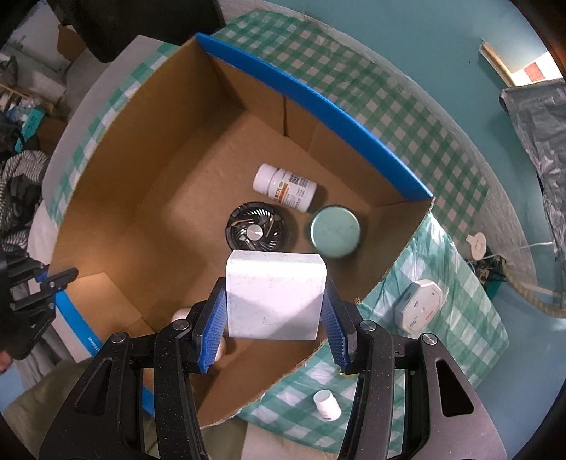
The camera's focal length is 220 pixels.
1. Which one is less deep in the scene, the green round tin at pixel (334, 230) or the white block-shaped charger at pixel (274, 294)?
white block-shaped charger
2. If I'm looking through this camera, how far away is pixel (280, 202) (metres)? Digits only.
0.212
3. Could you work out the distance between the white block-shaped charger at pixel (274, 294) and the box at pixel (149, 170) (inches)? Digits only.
8.1
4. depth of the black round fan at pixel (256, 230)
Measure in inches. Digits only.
8.0
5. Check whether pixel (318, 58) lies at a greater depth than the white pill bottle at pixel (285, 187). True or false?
true
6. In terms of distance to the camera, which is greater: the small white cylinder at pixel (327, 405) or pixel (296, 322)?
small white cylinder at pixel (327, 405)
